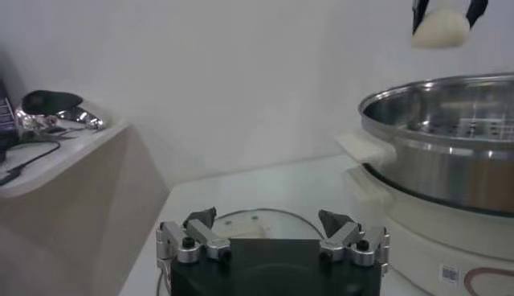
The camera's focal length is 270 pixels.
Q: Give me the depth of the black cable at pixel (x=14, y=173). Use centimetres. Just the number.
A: 41.3
